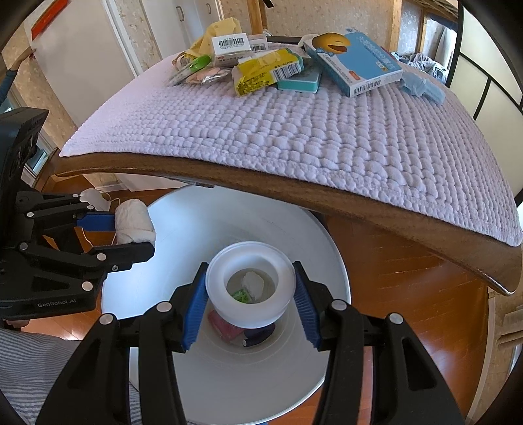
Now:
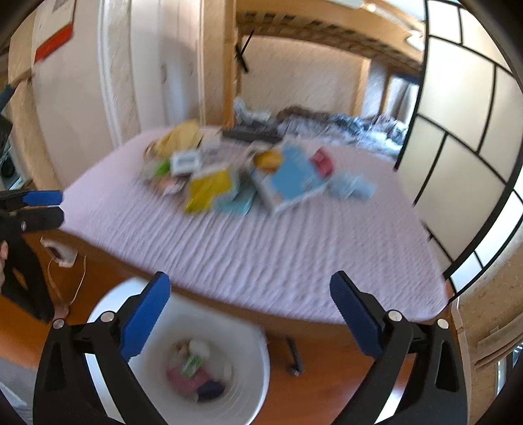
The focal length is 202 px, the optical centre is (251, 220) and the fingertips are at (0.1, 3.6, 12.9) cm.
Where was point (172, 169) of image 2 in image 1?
[213, 57]
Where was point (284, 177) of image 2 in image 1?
[356, 56]
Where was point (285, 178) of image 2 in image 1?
[357, 58]
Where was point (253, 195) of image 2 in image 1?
[320, 77]
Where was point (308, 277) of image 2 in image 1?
[410, 164]
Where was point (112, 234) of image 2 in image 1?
[137, 135]
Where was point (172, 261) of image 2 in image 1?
[224, 142]
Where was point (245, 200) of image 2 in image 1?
[312, 79]
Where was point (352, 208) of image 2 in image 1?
[428, 107]
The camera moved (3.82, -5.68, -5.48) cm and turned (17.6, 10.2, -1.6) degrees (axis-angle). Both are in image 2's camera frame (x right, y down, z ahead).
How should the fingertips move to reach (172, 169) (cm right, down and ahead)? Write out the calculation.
Match in image 1: (213, 57)
Lens distortion: too large to triangulate
Depth ≈ 25.5 cm
Right of the camera ≈ -10.8 cm
Down from the camera ≈ -7.0 cm
From the fingertips = (right, down, depth) − fingertips = (-10.8, -7.0, 25.5) − (0.1, 3.6, 12.9) = (-10.9, -10.6, 12.6) cm
Between the fingers? no
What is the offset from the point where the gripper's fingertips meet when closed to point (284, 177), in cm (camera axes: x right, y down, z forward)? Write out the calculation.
Match in image 1: (356, 56)
Lens distortion: too large to triangulate
Depth ≈ 24.7 cm
Right of the camera ≈ 4.2 cm
Down from the camera ≈ -5.5 cm
From the fingertips = (right, down, depth) − fingertips = (4.2, -5.5, 24.7) − (0.1, 3.6, 12.9) = (4.1, -9.1, 11.8) cm
Between the fingers? no
